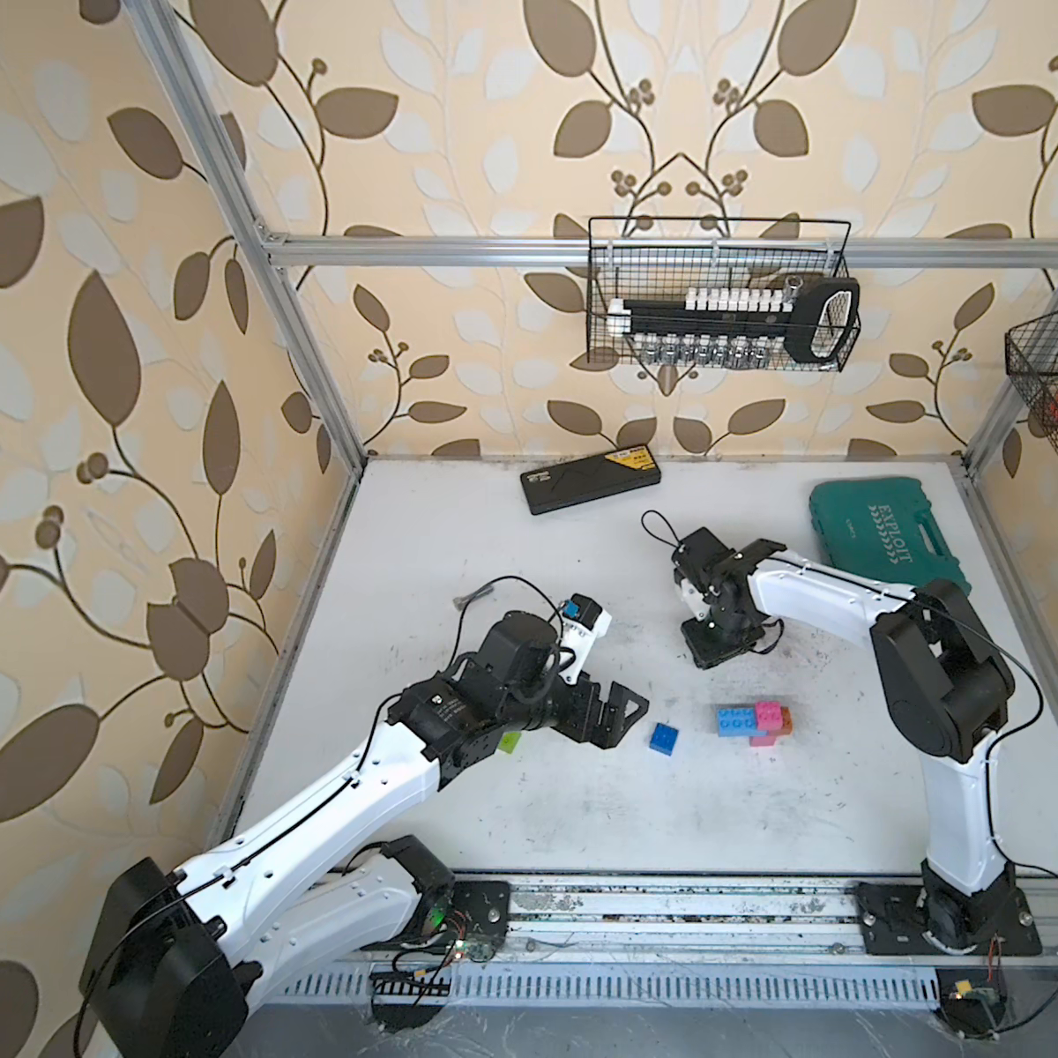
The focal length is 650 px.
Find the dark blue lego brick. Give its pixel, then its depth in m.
(664, 737), 0.880 m
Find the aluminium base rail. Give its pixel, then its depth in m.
(540, 919), 0.768 m
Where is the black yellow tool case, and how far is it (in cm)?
(570, 482), 117.0 cm
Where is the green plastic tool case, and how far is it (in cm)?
(888, 528), 105.8 cm
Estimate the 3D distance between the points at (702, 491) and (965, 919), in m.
0.724
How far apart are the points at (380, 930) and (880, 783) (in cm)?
62.3
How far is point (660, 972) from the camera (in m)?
0.725
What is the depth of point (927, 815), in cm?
63.6
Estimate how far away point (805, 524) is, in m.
1.137
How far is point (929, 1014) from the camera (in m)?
0.700
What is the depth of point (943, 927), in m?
0.663
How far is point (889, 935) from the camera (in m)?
0.739
